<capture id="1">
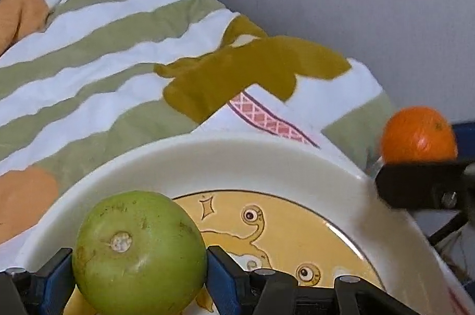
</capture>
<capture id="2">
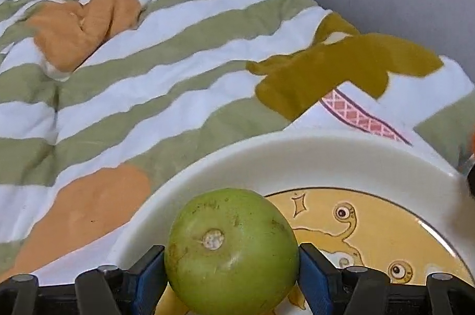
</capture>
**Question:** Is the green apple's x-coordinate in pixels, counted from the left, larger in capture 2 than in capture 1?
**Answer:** yes

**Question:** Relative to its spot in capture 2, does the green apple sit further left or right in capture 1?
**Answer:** left

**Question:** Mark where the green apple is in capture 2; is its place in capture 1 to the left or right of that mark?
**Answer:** left

